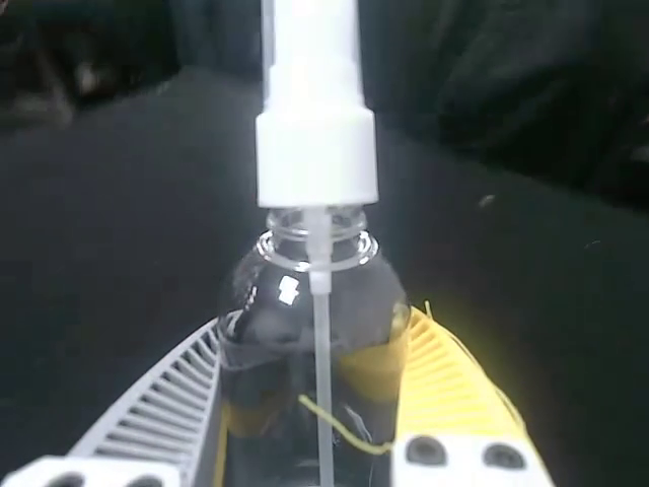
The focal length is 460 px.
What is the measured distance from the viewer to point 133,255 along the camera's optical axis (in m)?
0.296

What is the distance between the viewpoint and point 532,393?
230 mm

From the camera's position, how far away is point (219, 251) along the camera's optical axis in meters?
0.308

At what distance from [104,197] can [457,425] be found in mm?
315

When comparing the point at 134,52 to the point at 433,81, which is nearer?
the point at 433,81

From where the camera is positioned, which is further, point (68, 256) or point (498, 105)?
point (498, 105)

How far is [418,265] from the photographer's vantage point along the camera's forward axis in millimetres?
302

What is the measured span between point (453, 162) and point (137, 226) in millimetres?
263

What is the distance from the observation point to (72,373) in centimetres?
22.9

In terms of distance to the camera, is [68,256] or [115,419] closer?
[115,419]

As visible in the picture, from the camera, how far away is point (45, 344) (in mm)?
239

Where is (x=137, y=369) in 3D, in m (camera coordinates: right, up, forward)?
(-0.089, -0.067, 0.234)

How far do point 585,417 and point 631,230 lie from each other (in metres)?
0.180

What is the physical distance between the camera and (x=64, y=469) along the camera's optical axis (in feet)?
0.230

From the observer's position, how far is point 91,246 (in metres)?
0.296

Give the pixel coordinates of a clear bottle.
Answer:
[315,336]

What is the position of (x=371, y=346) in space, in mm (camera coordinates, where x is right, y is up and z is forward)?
(11, -22, 90)
